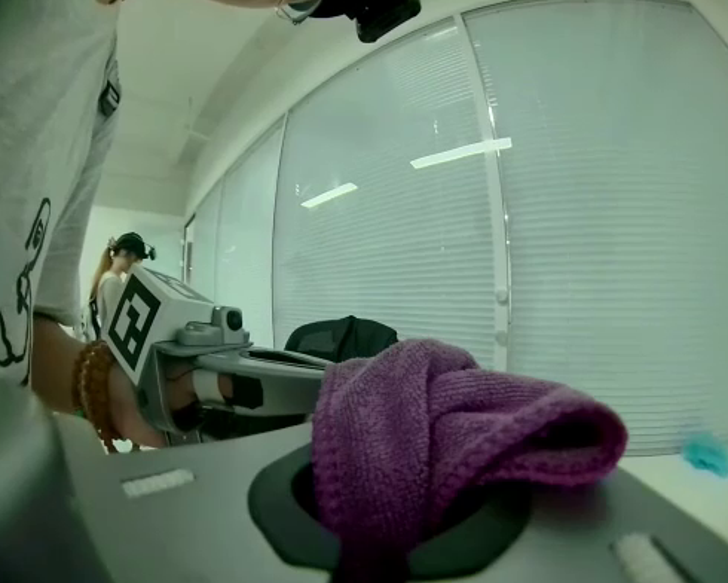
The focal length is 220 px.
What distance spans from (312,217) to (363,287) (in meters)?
0.45

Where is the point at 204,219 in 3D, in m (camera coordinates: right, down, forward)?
(-1.844, -0.819, 2.304)

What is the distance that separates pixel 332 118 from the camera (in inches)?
38.89

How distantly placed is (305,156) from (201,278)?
1946mm

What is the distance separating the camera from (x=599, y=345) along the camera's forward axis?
360mm

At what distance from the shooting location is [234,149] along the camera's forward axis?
183.1 cm

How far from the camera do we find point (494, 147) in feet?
1.73

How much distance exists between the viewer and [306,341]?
651 mm

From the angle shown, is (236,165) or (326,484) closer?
(326,484)

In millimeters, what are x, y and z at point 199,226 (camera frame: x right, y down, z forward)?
(-1990, -773, 2416)

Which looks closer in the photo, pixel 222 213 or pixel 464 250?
pixel 464 250

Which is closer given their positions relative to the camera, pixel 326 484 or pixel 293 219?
pixel 326 484

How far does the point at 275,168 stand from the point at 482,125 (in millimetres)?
1207

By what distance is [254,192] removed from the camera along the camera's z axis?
57.61 inches

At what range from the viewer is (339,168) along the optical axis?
0.93 metres

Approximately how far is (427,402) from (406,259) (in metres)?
0.68

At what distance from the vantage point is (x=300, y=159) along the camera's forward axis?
1.12m

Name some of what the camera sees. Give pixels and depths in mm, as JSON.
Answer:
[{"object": "cloth", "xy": [434, 424], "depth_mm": 63}, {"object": "chair", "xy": [339, 338], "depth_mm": 636}]
